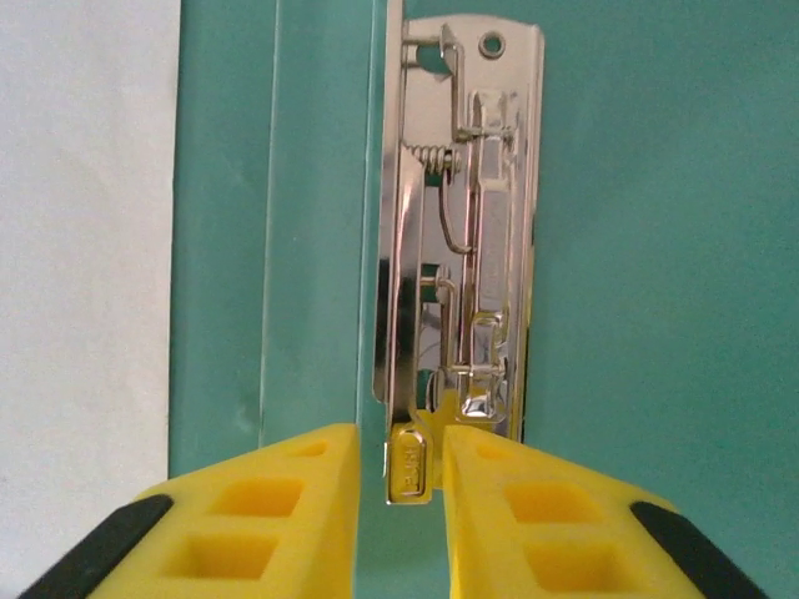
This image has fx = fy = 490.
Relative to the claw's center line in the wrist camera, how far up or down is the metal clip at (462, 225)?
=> Up: 3.7 centimeters
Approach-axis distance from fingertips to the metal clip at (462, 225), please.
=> 2.4 centimeters
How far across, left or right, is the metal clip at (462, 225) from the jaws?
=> Right: 1.2 centimeters
